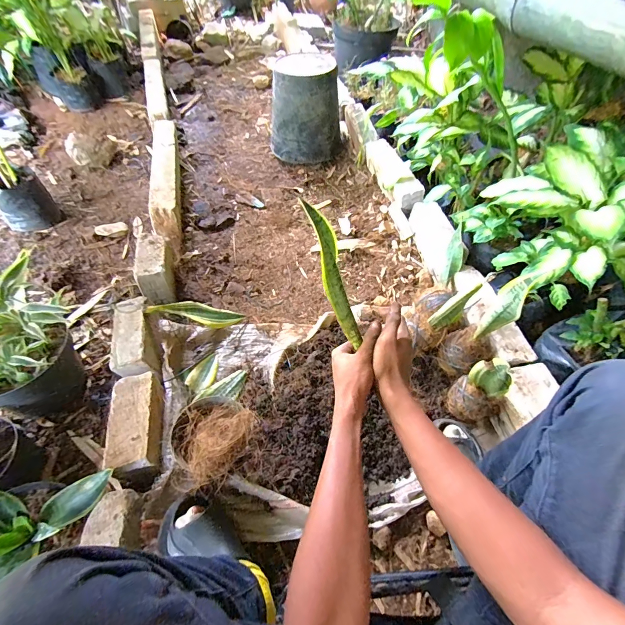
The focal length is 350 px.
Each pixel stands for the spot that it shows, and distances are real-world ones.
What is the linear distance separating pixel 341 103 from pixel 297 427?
4.779ft

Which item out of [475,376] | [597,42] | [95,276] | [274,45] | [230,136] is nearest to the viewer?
[597,42]

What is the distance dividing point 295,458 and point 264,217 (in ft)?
2.90

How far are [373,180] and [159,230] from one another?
32.88 inches

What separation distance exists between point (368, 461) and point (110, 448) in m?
0.51

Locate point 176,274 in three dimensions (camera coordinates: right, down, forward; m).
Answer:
(-0.392, -0.109, 0.995)

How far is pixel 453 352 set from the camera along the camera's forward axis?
82.2 centimetres

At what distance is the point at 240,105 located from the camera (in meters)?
1.79

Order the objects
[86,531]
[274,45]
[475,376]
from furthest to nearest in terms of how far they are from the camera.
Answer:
[274,45] > [475,376] > [86,531]

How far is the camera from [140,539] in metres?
0.57

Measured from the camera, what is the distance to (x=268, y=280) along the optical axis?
1.09 metres

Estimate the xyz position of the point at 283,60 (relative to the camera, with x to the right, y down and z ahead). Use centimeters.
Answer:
(-11.4, -99.6, 137.1)

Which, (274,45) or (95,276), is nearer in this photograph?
(95,276)

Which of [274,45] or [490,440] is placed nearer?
[490,440]

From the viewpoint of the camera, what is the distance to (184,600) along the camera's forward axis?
0.26 metres

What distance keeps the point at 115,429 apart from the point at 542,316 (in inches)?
39.78

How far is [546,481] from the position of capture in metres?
0.37

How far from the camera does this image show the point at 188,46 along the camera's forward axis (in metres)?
2.10

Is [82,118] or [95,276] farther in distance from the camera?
[82,118]

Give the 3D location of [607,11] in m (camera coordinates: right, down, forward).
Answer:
(0.377, -0.383, 0.442)

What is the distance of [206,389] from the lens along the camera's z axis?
0.82m

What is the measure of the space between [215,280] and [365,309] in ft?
1.52

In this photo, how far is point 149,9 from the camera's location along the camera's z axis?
206.9 cm
